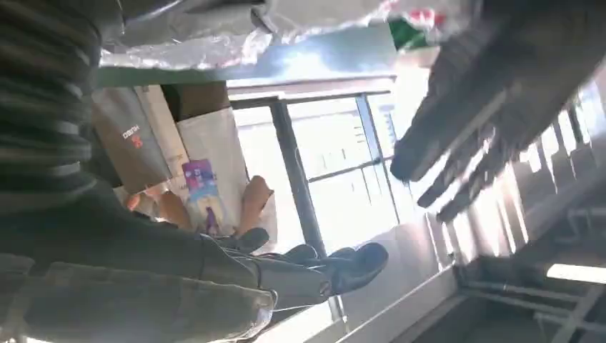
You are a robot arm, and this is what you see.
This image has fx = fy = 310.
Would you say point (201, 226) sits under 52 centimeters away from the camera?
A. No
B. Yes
A

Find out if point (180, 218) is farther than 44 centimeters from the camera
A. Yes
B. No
A

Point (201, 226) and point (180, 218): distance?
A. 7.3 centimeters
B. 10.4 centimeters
A

